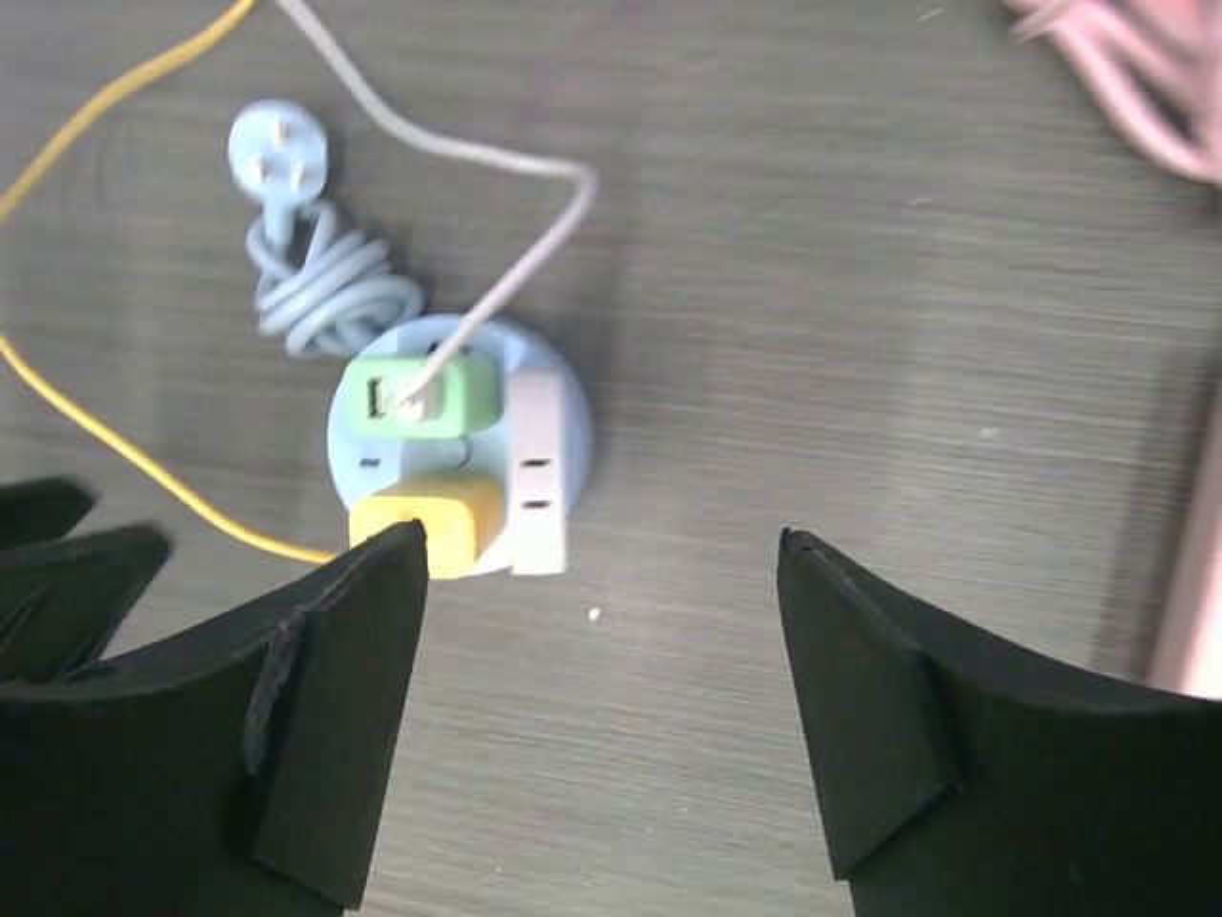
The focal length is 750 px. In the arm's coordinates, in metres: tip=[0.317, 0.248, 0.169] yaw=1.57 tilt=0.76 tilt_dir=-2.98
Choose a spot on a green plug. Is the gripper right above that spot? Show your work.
Green plug: at (468, 383)
Where the gripper would land: (665, 454)
Gap right in the picture ≈ -0.063 m
Gap up in the picture ≈ 0.030 m
Picture right, in the arm's axes = (cos(yaw), sin(yaw)) = (cos(1.57), sin(1.57)) = (0.001, 1.000)
Picture up, in the arm's axes = (-sin(yaw), cos(yaw)) = (-1.000, 0.001)
Move = gap right × picture right + gap up × picture up = -0.063 × (0.001, 1.000) + 0.030 × (-1.000, 0.001) = (-0.030, -0.063) m
Target = tip + move = (0.317, 0.248) + (-0.030, -0.063) = (0.287, 0.185) m
Distance to move = √((-0.030)² + (-0.063)²) = 0.070 m
Lined up (within 0.02 m)? 0.070 ≥ 0.02, so no
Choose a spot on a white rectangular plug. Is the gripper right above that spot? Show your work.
White rectangular plug: at (524, 516)
Where the gripper would land: (665, 454)
Gap right in the picture ≈ -0.044 m
Gap up in the picture ≈ -0.016 m
Picture right, in the arm's axes = (cos(yaw), sin(yaw)) = (cos(1.57), sin(1.57)) = (0.001, 1.000)
Picture up, in the arm's axes = (-sin(yaw), cos(yaw)) = (-1.000, 0.001)
Move = gap right × picture right + gap up × picture up = -0.044 × (0.001, 1.000) + (-0.016) × (-1.000, 0.001) = (0.016, -0.044) m
Target = tip + move = (0.317, 0.248) + (0.016, -0.044) = (0.333, 0.204) m
Distance to move = √(0.016² + (-0.044)²) = 0.047 m
Lined up (within 0.02 m)? 0.047 ≥ 0.02, so no
